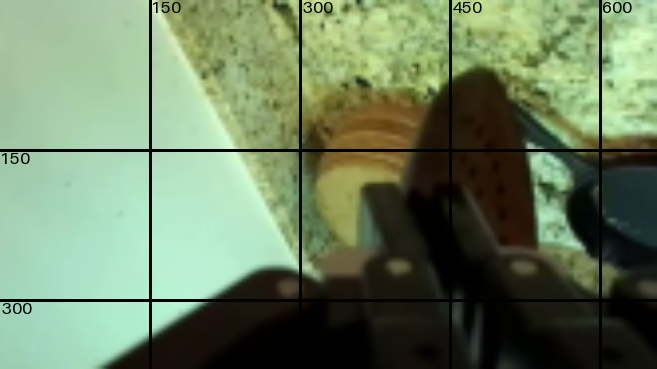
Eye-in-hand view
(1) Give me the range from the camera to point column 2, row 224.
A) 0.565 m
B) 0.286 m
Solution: A) 0.565 m
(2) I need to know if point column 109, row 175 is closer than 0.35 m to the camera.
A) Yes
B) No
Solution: B) No
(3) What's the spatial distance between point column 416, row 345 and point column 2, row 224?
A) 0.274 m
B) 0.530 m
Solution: B) 0.530 m
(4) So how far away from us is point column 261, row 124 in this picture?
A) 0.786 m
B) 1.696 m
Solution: A) 0.786 m
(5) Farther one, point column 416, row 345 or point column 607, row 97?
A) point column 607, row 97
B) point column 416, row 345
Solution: A) point column 607, row 97
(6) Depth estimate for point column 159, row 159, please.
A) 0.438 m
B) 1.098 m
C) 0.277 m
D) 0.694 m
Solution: D) 0.694 m
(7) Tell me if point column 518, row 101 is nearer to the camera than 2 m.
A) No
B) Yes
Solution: B) Yes
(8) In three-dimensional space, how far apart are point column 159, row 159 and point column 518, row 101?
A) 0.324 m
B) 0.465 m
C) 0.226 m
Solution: A) 0.324 m
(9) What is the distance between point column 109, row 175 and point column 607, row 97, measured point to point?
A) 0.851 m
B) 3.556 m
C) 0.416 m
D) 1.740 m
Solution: C) 0.416 m
